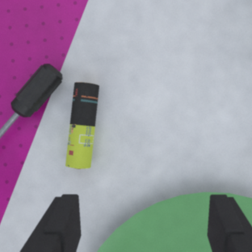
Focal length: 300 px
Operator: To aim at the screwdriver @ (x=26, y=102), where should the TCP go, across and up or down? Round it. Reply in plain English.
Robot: The lateral and vertical move bringing the gripper in line with the screwdriver @ (x=26, y=102) is 10 centimeters left and 2 centimeters up.
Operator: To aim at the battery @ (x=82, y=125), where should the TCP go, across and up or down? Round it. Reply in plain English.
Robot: The lateral and vertical move bringing the gripper in line with the battery @ (x=82, y=125) is 5 centimeters left and 0 centimeters up.
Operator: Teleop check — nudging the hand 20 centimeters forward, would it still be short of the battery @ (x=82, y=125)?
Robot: no
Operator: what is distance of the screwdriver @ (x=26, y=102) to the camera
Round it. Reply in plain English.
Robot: The image puts the screwdriver @ (x=26, y=102) at a depth of 24 centimeters.
